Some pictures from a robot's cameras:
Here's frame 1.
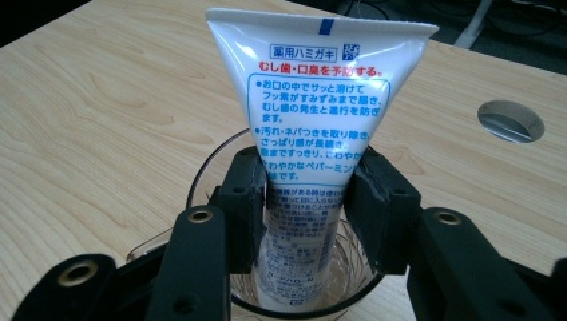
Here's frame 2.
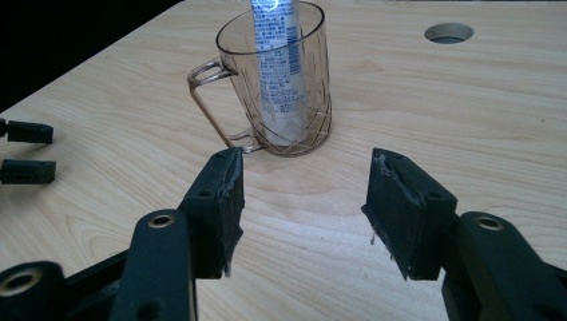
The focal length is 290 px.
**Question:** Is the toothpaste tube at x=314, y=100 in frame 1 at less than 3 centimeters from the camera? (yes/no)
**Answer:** No

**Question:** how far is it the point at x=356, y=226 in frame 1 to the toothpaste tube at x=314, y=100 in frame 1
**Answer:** ~4.0 centimeters

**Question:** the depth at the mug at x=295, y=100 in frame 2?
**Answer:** Maybe 20.7 centimeters.

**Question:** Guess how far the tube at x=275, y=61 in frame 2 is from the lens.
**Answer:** Around 18.0 centimeters.

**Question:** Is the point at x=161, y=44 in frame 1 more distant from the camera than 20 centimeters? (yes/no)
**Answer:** Yes

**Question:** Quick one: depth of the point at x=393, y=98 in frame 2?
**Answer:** I'd estimate 27.5 centimeters.

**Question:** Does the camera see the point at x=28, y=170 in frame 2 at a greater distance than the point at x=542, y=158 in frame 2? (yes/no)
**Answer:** Yes

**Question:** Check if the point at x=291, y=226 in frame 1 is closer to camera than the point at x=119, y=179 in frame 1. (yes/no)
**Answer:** Yes

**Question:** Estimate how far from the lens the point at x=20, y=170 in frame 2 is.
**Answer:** I'd say 27.5 centimeters.

